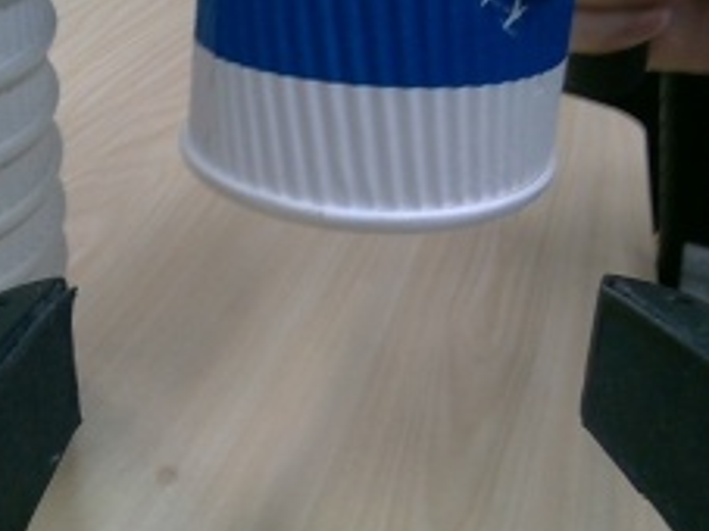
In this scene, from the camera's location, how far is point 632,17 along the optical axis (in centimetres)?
19.3

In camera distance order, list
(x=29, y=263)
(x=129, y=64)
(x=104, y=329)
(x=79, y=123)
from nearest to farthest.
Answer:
(x=29, y=263) → (x=104, y=329) → (x=79, y=123) → (x=129, y=64)

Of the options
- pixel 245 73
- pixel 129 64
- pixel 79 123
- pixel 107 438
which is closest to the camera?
pixel 245 73

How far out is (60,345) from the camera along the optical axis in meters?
0.084

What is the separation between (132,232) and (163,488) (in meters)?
0.119

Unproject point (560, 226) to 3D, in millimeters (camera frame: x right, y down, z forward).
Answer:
(104, -20, 365)

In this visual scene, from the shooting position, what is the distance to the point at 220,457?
0.658 feet

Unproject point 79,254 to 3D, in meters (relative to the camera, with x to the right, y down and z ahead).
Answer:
(-0.107, -0.004, 0.252)

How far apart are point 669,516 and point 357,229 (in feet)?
0.194

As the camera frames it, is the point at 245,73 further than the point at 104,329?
No

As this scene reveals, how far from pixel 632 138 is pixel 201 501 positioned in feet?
1.331

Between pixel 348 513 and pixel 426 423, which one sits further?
pixel 426 423

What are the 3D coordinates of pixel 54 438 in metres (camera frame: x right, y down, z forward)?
(-0.038, 0.022, 0.082)

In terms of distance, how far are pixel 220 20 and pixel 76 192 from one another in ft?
0.643

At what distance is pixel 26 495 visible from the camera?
0.073 metres

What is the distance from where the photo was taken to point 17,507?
7.1 centimetres

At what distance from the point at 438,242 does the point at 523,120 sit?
20.6cm

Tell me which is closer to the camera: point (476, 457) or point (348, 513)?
point (348, 513)

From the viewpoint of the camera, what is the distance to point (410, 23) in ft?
0.334

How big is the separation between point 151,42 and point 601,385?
389 millimetres

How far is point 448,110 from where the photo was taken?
0.358ft

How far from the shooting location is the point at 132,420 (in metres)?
0.202

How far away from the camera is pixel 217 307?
0.250m
